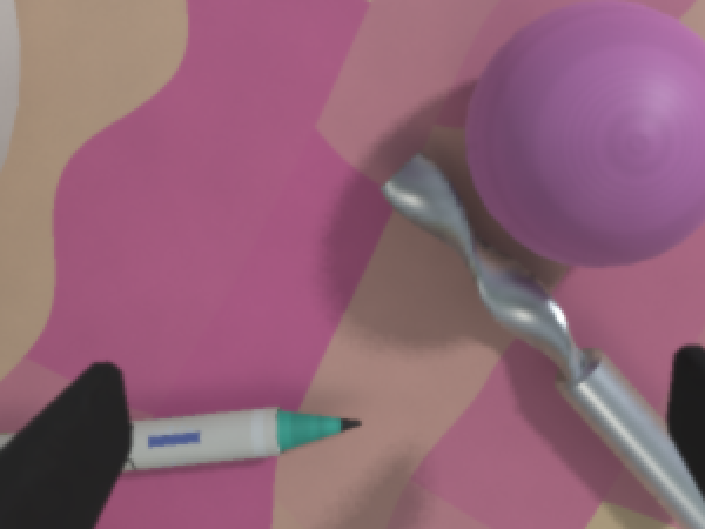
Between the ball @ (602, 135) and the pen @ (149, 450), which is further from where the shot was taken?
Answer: the pen
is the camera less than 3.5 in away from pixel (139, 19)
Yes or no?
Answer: no
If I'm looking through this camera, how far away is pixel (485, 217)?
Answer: about 135 mm
